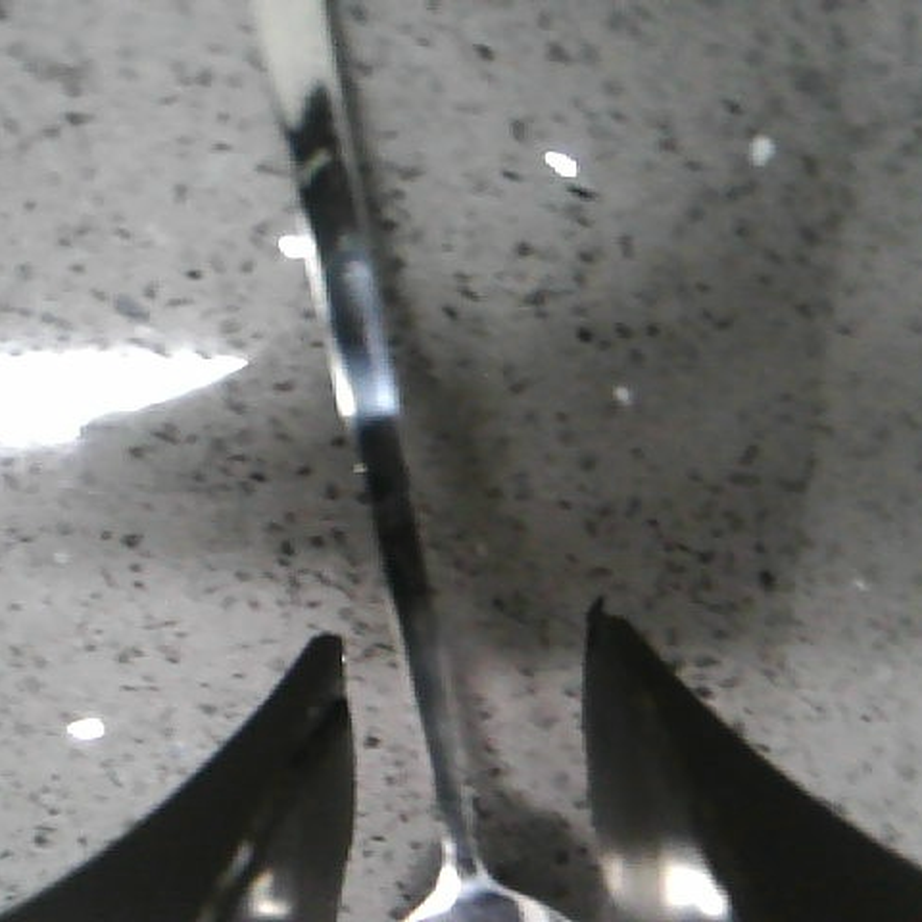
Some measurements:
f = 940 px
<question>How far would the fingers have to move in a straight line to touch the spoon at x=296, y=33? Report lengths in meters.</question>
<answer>0.086 metres</answer>
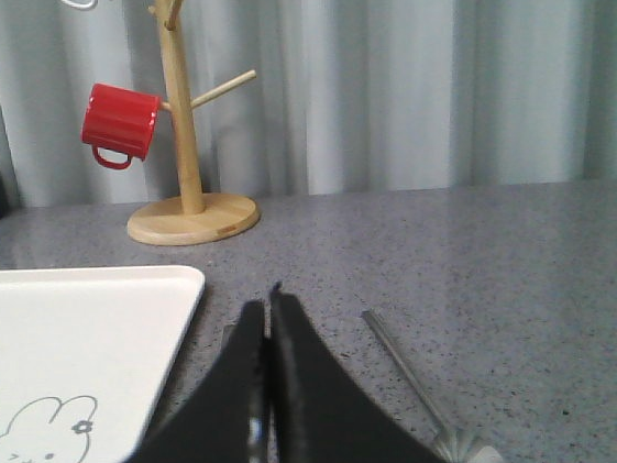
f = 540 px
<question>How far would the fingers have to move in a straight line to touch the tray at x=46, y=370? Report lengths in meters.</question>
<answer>0.300 metres</answer>
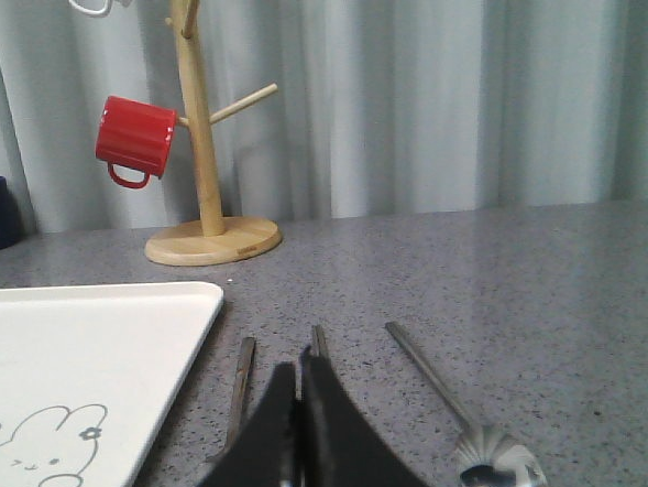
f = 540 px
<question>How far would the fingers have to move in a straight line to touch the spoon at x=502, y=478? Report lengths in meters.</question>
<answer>0.161 metres</answer>
